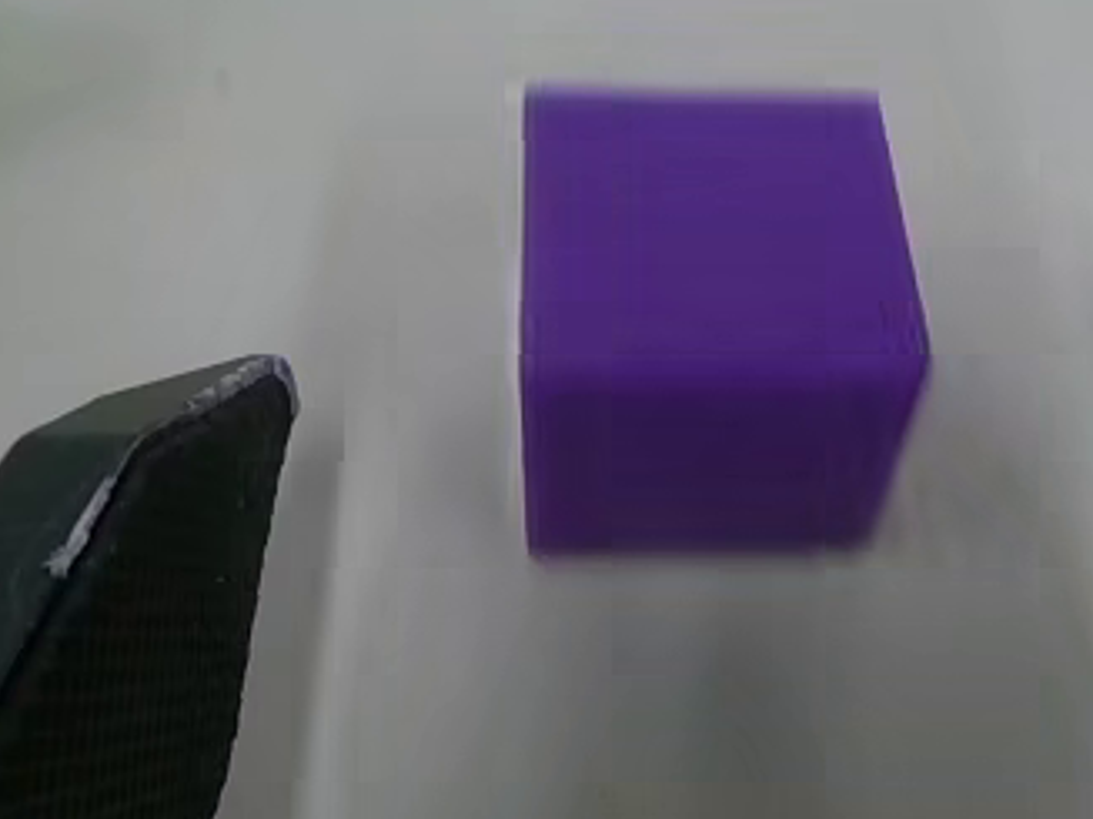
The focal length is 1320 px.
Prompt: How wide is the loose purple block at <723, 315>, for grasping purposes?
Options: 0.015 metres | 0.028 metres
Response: 0.028 metres

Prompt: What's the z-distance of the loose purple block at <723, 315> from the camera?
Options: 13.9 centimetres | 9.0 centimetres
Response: 9.0 centimetres

